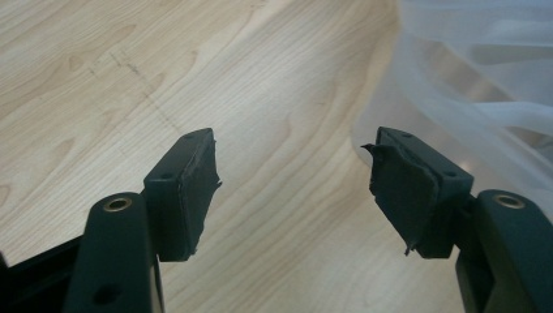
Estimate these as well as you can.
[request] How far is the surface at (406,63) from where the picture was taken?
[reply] 23.9 cm.
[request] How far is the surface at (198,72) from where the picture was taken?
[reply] 23.1 cm.
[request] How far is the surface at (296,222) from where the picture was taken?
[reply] 19.5 cm.
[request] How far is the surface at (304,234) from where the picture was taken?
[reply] 19.2 cm.
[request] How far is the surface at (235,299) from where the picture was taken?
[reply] 17.9 cm.
